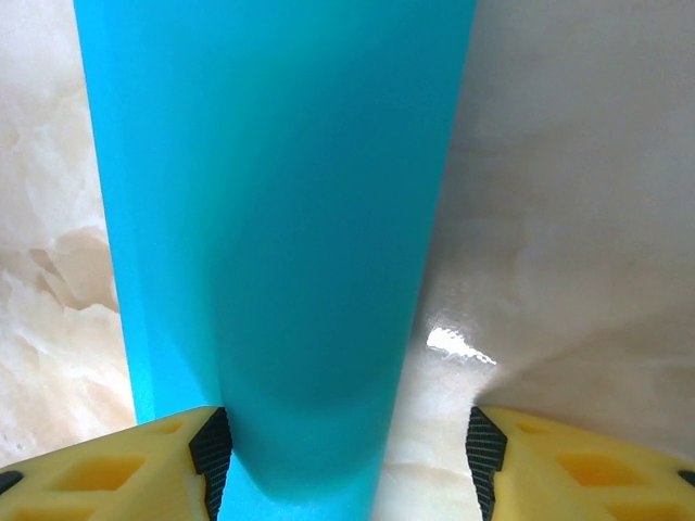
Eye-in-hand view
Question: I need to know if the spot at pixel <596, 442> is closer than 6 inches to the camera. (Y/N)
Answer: Y

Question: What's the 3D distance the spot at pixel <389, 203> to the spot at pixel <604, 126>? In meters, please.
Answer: about 0.036 meters

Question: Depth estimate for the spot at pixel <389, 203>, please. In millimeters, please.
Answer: about 80 millimeters

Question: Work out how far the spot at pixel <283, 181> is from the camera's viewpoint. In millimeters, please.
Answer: about 85 millimeters

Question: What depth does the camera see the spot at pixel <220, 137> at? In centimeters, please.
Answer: about 8.7 centimeters

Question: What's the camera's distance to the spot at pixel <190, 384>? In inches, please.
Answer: about 4.6 inches

